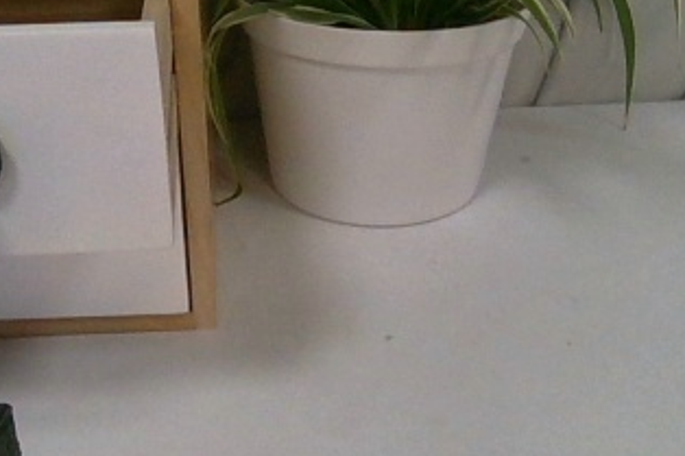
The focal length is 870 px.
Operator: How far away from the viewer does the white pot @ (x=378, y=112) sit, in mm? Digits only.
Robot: 479
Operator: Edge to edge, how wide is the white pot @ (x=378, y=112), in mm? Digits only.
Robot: 139
